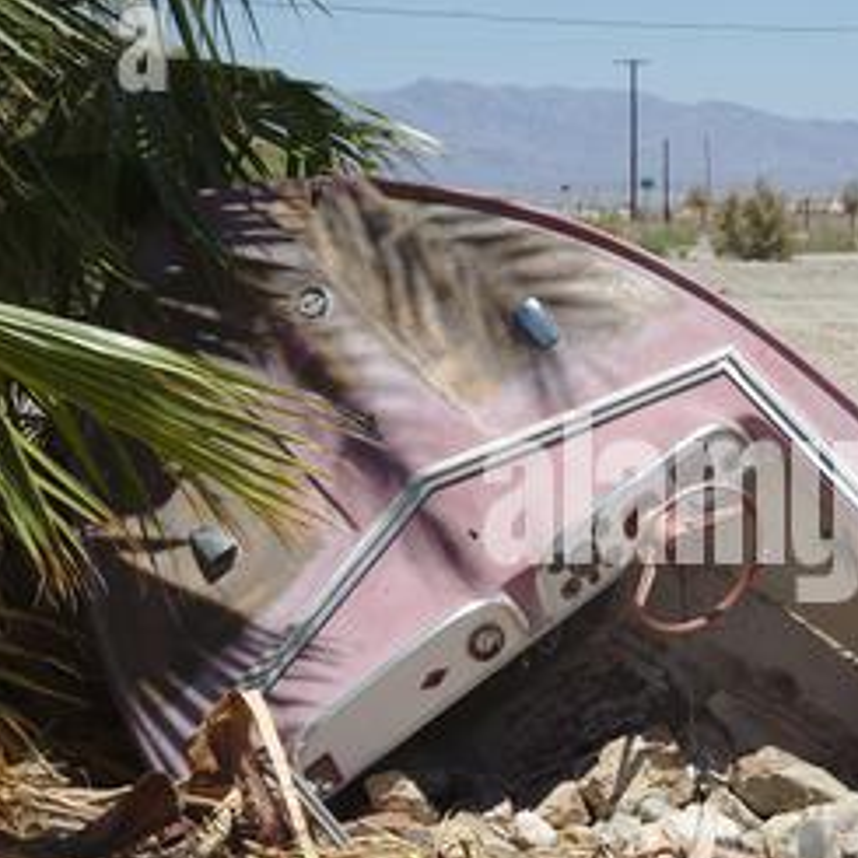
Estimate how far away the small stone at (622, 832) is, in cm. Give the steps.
Edges: (596, 832), (643, 832)
Physical size ~ 10.8 cm
Size in the image = 643 - 596 = 47 px
Focal length ~ 2470 px
Distance from the camera = focal length * physical size / size in the image = 2470 * 10.8 / 47 = 567.6 cm
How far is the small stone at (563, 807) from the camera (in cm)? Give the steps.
Edges: (535, 809), (590, 809)
Physical size ~ 12.8 cm
Size in the image = 590 - 535 = 55 px
Distance from the camera = focal length * physical size / size in the image = 2470 * 12.8 / 55 = 574.8 cm
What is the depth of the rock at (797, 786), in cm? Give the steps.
Edges: (728, 775), (852, 792)
Physical size ~ 29.5 cm
Size in the image = sqrt((852 - 728)**2 + (792 - 775)**2) = 125 px
Distance from the camera = focal length * physical size / size in the image = 2470 * 29.5 / 125 = 582.9 cm
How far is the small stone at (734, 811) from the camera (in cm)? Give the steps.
Edges: (708, 794), (760, 826)
Physical size ~ 14.6 cm
Size in the image = sqrt((760 - 708)**2 + (826 - 794)**2) = 61 px
Distance from the camera = focal length * physical size / size in the image = 2470 * 14.6 / 61 = 591.2 cm
